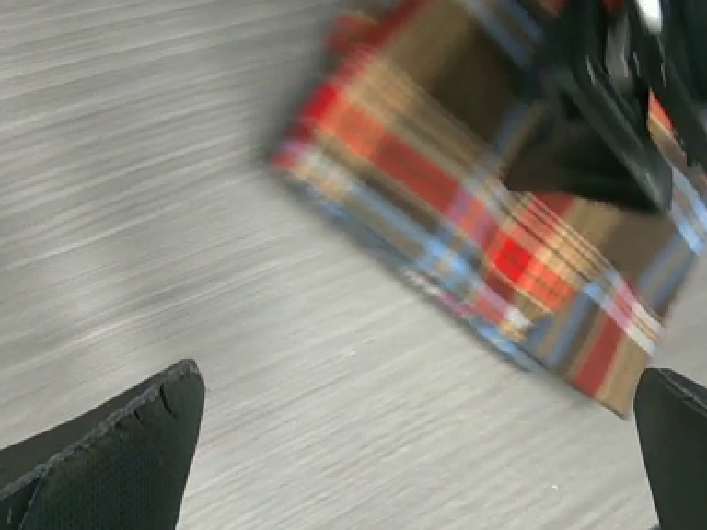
Order the point at (330,89) and the point at (474,332) by distance to the camera: which is closest? Tell me briefly.

the point at (330,89)

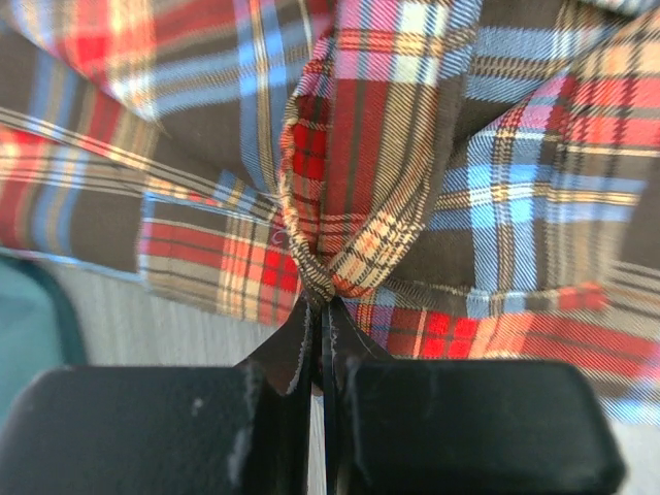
Order the point at (121,251) and the point at (628,108) by distance to the camera: which is closest? Tell me briefly.

the point at (628,108)

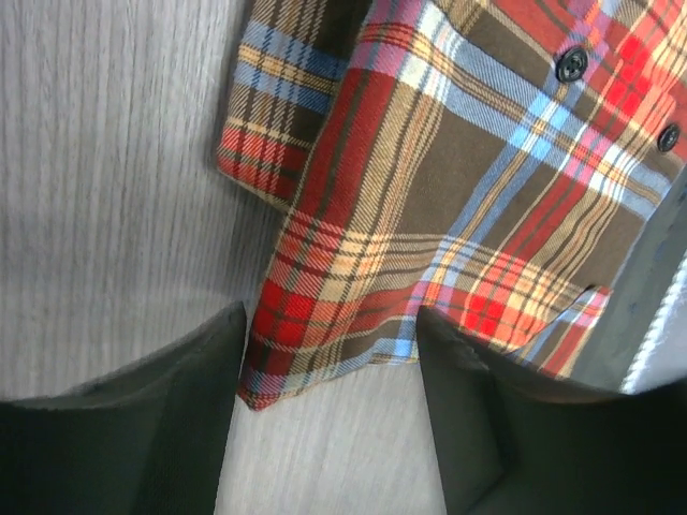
Order the point at (298,405) and the point at (583,103) by distance to the camera: which is closest? Tell me briefly.

the point at (583,103)

